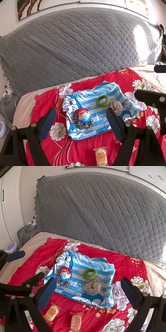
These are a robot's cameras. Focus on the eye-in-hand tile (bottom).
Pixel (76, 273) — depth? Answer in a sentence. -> Pixel (76, 273) has a depth from the camera of 40.8 centimetres.
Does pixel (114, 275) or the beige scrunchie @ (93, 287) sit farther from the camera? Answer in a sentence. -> When pixel (114, 275) and the beige scrunchie @ (93, 287) are compared by camera distance, the farther is pixel (114, 275).
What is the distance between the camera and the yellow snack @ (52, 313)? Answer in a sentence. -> Looking through the camera, the yellow snack @ (52, 313) is about 23.2 centimetres away.
